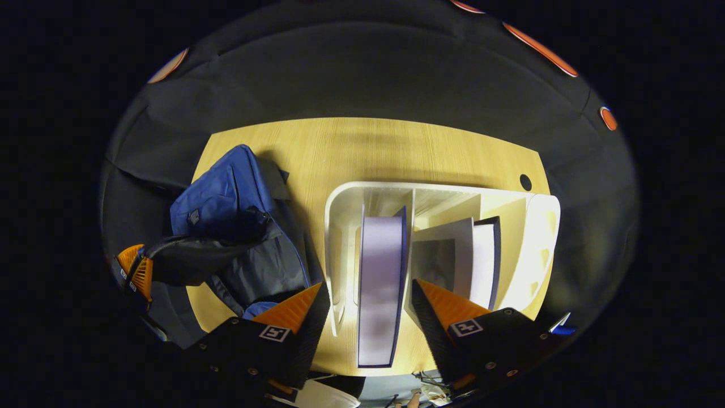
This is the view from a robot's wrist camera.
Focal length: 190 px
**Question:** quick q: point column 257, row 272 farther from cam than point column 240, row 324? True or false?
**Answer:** true

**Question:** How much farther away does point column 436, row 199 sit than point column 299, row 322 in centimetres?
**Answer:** about 13.8 centimetres

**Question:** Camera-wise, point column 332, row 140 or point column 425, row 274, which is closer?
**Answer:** point column 425, row 274

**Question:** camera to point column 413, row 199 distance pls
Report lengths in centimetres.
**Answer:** about 18.5 centimetres

